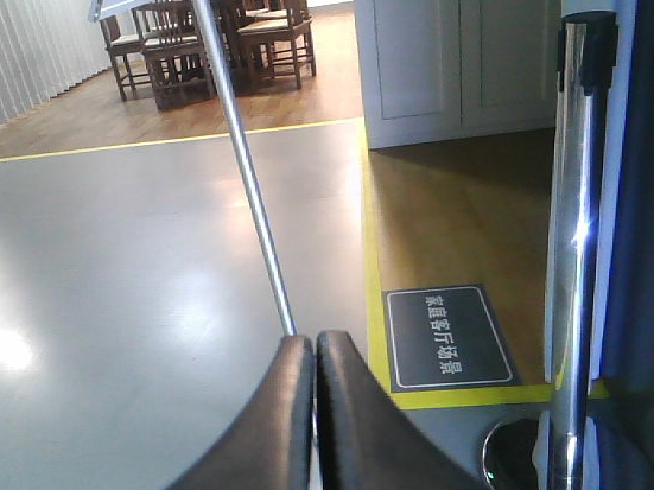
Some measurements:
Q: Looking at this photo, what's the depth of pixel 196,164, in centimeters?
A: Pixel 196,164 sits about 319 centimeters away.
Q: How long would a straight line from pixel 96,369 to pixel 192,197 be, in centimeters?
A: It comes to 124 centimeters.
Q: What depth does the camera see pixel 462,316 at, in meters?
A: It's roughly 1.64 meters from the lens.
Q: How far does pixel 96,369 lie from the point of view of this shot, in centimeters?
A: Its depth is about 167 centimeters.
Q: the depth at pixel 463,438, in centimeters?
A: Estimated at 127 centimeters.
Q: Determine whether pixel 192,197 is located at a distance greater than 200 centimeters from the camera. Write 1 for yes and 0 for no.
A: 1
